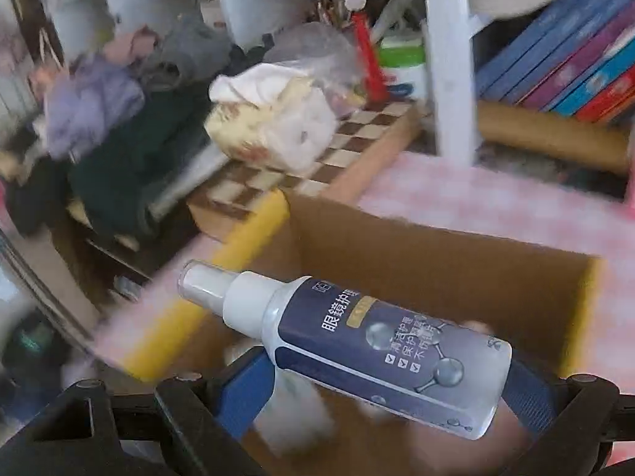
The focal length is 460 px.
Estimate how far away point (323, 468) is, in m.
0.289
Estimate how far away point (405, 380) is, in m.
0.117
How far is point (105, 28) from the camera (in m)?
1.043
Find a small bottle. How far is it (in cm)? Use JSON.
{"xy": [428, 370], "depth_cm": 11.6}
